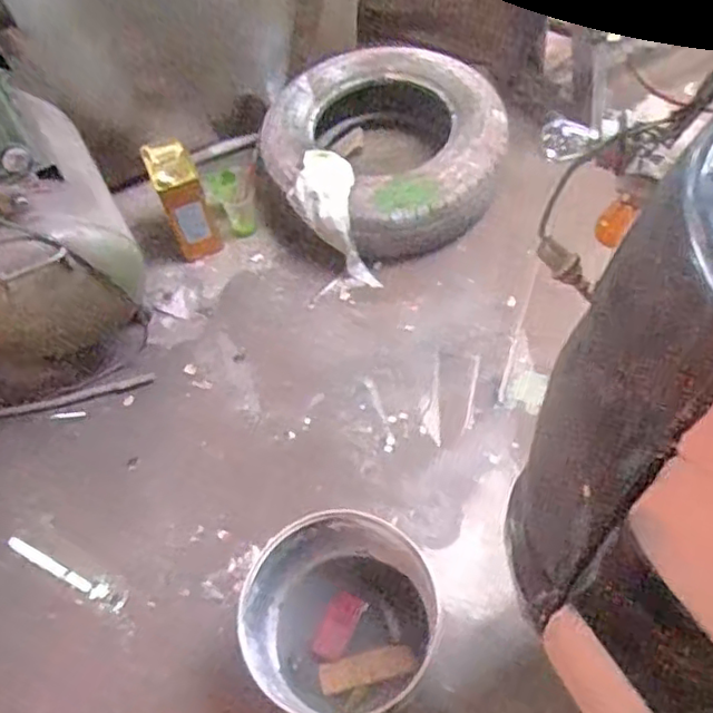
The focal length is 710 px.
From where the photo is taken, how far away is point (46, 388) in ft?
5.082

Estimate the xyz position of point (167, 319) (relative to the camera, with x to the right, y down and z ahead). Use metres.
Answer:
(-0.456, -0.090, 1.709)

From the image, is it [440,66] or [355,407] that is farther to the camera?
[440,66]

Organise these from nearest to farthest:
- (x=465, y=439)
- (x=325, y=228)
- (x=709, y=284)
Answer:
(x=709, y=284) → (x=465, y=439) → (x=325, y=228)

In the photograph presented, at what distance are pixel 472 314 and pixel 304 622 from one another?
79.9 centimetres

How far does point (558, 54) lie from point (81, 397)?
1.554m

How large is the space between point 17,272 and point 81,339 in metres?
0.297

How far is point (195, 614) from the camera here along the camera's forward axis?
1339mm

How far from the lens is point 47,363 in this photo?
1.529 meters

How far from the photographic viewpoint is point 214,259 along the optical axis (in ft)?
5.919

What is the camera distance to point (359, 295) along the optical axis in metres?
1.733

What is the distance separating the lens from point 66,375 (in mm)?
1575

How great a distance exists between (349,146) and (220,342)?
2.209ft

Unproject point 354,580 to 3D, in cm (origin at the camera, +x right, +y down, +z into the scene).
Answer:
(-0.3, 38.2, 120.6)

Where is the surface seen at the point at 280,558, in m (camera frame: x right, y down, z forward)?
(-0.119, 0.315, 1.104)

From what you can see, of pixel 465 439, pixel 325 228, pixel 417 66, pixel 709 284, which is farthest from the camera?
pixel 417 66

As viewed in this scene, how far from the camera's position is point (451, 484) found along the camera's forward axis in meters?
1.443

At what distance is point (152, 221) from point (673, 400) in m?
1.623

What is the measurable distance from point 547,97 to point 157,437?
55.67 inches

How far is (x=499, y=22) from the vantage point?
6.460 ft

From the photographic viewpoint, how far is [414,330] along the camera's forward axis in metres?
1.677

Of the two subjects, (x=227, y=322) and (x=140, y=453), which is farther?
(x=227, y=322)
